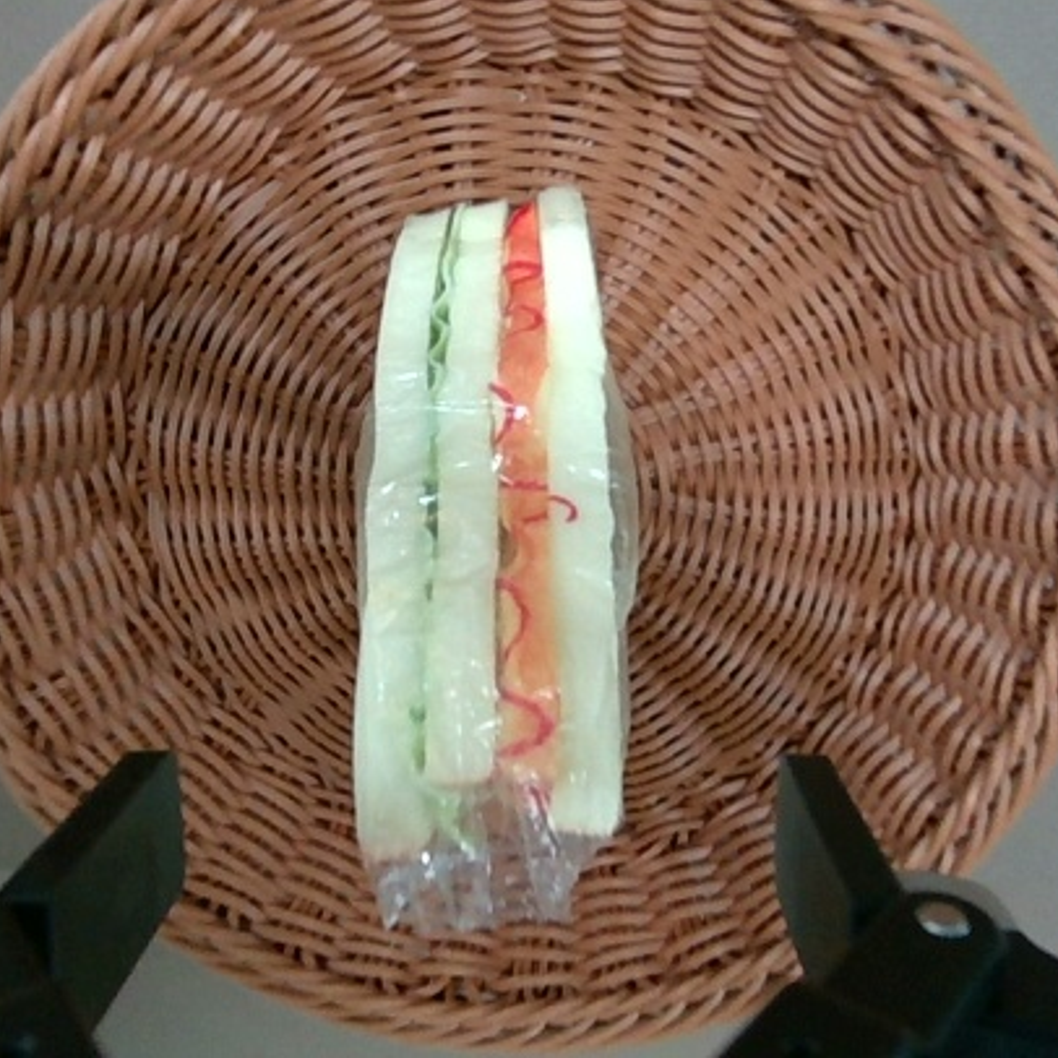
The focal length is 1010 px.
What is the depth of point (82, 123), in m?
0.229
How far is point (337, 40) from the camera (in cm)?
24.3
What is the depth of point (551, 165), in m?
0.265
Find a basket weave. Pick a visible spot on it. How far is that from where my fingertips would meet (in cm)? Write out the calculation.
Where the fingertips would meet: at (487, 770), depth ≈ 16.3 cm
Basket weave: at (863, 334), depth ≈ 27.0 cm
Forward = object depth − fingertip depth = 27.0 − 16.3 = 10.7 cm
Right of the fingertips ≈ 9.3 cm
Down from the fingertips ≈ -8.2 cm
Total distance = √(forward² + right² + down²) = √(10.7² + 9.3² + (-8.2)²) = 16.4 cm
